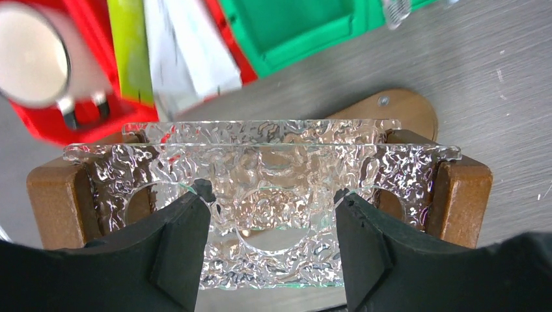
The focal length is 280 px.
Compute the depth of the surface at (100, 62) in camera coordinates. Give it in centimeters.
26.9 centimeters

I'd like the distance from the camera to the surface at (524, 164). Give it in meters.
0.347 meters

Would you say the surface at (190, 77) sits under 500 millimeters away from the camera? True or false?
True

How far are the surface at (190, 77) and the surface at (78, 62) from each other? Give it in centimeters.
10.1 centimeters

